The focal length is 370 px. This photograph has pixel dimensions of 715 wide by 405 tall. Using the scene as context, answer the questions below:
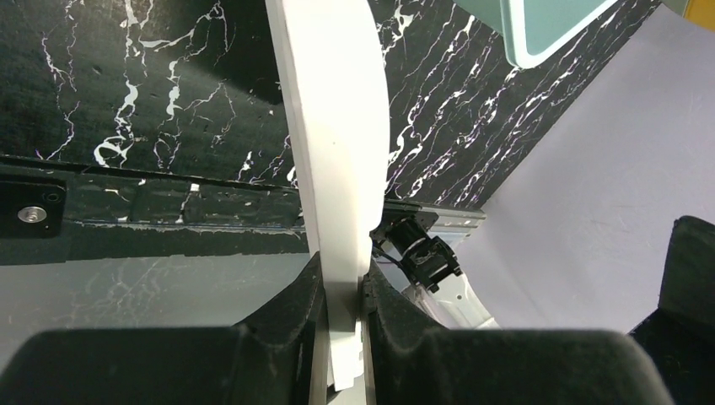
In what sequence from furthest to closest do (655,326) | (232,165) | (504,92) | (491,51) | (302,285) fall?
(504,92) → (491,51) → (232,165) → (655,326) → (302,285)

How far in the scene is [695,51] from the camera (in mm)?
605

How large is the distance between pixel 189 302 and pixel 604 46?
811 millimetres

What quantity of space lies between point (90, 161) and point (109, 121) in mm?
46

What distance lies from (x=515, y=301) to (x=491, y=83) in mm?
503

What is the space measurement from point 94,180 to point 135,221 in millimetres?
68

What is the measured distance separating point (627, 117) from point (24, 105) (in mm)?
862

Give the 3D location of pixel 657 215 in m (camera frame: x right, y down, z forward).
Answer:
(0.539, 0.016, 0.633)

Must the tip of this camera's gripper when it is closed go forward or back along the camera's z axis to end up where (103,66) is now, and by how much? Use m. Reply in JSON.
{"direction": "forward", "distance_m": 0.136}

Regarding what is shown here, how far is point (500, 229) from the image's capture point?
838mm

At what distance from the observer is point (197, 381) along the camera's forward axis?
0.030 meters

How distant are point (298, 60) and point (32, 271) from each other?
1.531ft

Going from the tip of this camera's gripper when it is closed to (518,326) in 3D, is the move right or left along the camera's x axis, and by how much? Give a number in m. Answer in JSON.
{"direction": "right", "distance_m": 0.018}

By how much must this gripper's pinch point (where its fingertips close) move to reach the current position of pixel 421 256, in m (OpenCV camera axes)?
(0.122, 0.067, 0.472)

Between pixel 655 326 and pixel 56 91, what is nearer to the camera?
pixel 655 326

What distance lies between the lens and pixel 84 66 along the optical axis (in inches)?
10.98

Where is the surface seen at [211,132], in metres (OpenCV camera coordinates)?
(-0.143, -0.076, 0.372)

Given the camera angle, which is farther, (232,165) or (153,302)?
(153,302)

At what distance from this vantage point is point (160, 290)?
0.500 m

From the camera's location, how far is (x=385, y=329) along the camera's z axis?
0.067 meters

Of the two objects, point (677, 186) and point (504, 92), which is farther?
point (677, 186)

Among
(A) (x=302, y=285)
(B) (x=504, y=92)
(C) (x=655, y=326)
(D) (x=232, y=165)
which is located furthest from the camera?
(B) (x=504, y=92)

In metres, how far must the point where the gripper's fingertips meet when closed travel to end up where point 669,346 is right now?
0.160

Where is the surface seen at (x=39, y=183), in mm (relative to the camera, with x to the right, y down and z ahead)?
(-285, -21, 329)

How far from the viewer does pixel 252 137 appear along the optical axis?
0.401 metres

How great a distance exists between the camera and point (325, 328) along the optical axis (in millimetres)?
102

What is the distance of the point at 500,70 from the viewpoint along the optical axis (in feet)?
1.746
